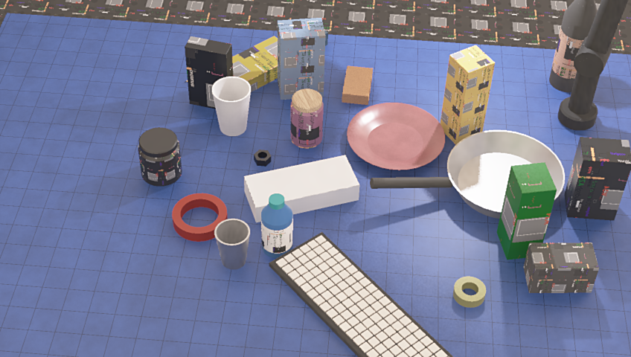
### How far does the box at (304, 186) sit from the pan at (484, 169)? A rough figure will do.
Estimated: 0.4 m.

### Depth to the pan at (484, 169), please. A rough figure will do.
It's 2.2 m away.

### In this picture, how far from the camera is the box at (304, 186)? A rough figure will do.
Its depth is about 2.1 m.

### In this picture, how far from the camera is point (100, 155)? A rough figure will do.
The camera is 2.2 m from point (100, 155).

